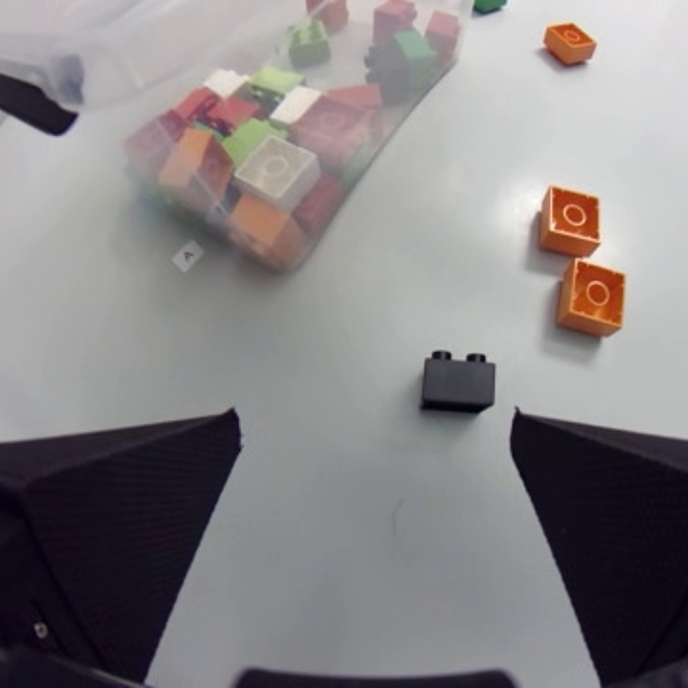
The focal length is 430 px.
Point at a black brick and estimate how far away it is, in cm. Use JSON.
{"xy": [459, 379], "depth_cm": 18.4}
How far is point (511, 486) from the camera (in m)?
0.195
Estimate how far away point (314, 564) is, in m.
0.187
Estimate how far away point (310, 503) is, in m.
0.198
